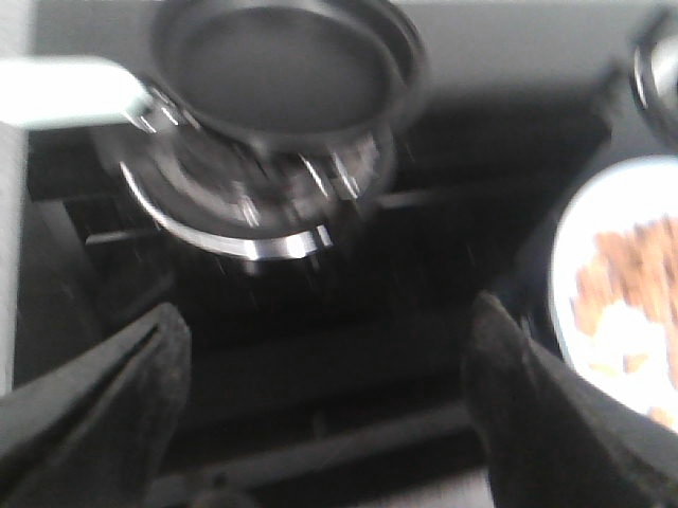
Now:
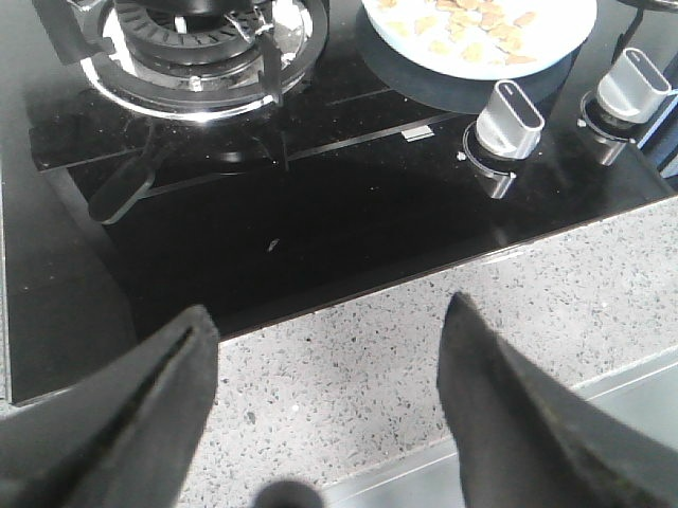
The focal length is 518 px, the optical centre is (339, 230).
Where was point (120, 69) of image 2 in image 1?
[167, 184]
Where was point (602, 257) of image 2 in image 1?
hidden
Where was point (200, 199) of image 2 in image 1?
[243, 355]
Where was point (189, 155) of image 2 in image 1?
[233, 295]
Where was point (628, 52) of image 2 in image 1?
out of view
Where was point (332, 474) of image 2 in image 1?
out of view
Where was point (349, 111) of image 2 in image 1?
[408, 256]
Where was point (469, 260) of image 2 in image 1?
hidden
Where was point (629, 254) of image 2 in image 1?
out of view
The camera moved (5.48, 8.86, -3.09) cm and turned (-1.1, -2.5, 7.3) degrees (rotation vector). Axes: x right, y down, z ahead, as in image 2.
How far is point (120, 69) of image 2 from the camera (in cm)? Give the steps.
In image 1: (167, 184)
Lens distortion: small
With the camera's turn undone = (167, 184) rotated by (1.1, 2.5, -7.3) degrees = (186, 195)
Parallax in y = 195 − 69 = 126 px
Pixels from centre = 195 − 230 = -35 px
Depth = (focal length × move down − pixels from centre × move ahead) ÷ parallax = (518 × 8.86 − (-35) × (-3.09)) ÷ 126 = (4589.48 − 108.15) ÷ 126 = 4481.33 ÷ 126 = 35.6 cm
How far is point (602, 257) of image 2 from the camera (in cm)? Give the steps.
In image 1: hidden, so can't triangulate
Estimated depth ≈ 31.8 cm
